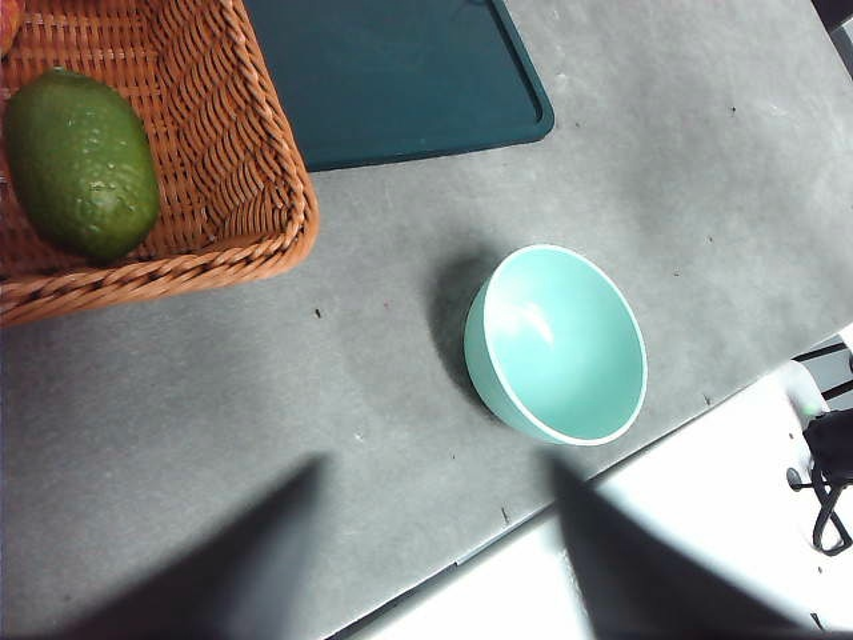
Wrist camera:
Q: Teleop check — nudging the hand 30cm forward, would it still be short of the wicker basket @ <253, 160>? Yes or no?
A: No
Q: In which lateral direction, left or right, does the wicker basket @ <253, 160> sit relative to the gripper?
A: Left
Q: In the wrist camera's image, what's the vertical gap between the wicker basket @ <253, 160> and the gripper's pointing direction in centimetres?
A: 4.0cm up
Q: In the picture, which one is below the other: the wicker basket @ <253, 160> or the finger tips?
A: The finger tips
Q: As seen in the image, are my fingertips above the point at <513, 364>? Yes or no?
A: No
